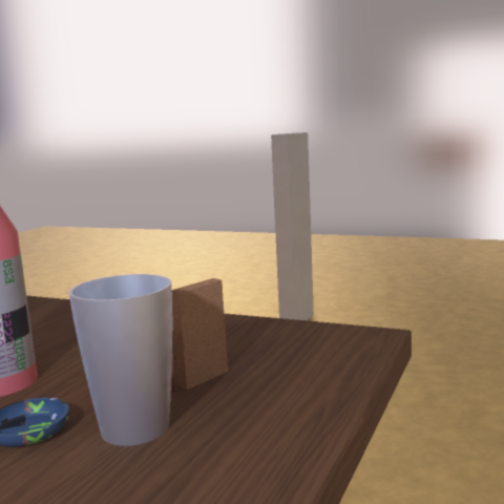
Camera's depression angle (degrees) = 12
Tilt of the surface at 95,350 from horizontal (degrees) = 85
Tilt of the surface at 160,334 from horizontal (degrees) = 85
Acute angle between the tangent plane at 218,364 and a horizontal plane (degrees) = 90
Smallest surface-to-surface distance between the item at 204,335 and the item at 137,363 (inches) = 1.3
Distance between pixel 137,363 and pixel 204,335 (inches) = 4.1
